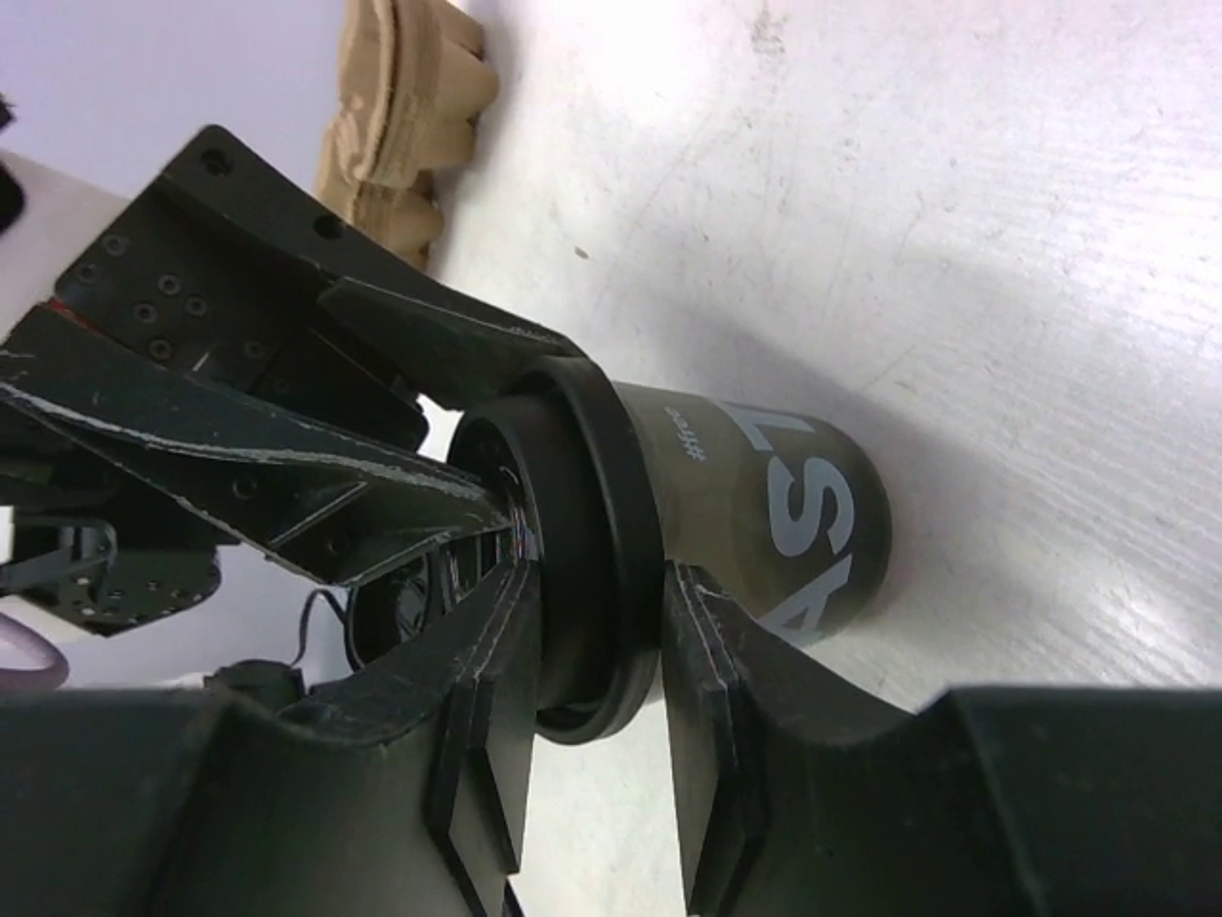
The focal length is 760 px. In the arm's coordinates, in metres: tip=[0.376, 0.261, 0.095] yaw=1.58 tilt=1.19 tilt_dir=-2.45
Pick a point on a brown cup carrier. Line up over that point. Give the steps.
Brown cup carrier: at (417, 85)
Going straight down, the gripper lands at: (828, 523)
Gap right in the image ≈ -0.252 m
Gap up in the image ≈ 0.191 m
Image right, in the arm's axes = (cos(yaw), sin(yaw)) = (cos(1.58), sin(1.58)) = (-0.009, 1.000)
Image up, in the arm's axes = (-sin(yaw), cos(yaw)) = (-1.000, -0.009)
Move = gap right × image right + gap up × image up = -0.252 × (-0.009, 1.000) + 0.191 × (-1.000, -0.009) = (-0.189, -0.254) m
Goal = tip + move = (0.376, 0.261) + (-0.189, -0.254) = (0.187, 0.007) m
Distance to move = √((-0.189)² + (-0.254)²) = 0.317 m
Lined up before moving (within 0.02 m)? 0.317 ≥ 0.02, so no
